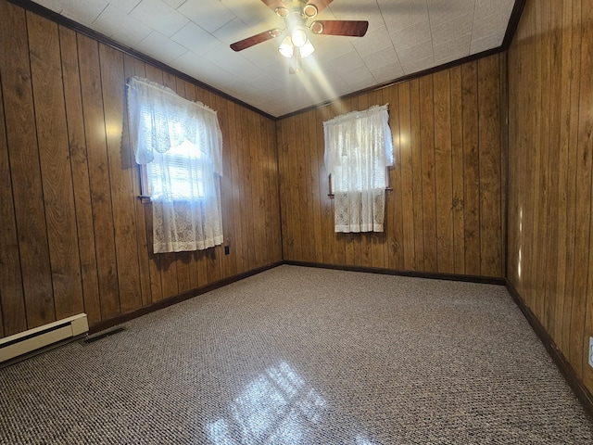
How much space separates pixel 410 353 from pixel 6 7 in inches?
127

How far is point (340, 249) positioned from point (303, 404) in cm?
252

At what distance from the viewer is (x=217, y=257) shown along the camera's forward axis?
293cm

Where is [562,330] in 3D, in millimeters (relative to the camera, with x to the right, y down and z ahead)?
(1287, 521, 1188)

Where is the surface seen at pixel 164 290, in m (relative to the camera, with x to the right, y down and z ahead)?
(-1.26, 0.65, 2.35)

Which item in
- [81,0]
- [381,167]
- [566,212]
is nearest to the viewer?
[566,212]

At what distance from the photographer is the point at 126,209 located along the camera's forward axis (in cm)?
210

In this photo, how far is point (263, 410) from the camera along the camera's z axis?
1.03 metres

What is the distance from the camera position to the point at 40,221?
5.42 ft

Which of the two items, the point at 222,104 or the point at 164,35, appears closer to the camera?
the point at 164,35

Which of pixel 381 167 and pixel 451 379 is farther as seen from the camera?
pixel 381 167

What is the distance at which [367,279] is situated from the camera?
2945 mm

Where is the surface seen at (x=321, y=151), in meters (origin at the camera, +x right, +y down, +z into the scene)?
(0.36, -1.01, 3.52)

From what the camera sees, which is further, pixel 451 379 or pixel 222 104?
pixel 222 104

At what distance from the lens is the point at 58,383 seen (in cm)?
126

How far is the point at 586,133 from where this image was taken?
3.31 feet

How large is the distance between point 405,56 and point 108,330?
3.58 metres

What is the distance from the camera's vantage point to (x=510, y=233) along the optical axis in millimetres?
2318

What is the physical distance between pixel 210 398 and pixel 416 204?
107 inches

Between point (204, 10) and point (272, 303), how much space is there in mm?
2380

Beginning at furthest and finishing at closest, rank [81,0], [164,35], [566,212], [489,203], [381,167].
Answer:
[381,167]
[489,203]
[164,35]
[81,0]
[566,212]

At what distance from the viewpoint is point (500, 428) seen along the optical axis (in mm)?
890

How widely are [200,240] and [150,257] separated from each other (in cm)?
50
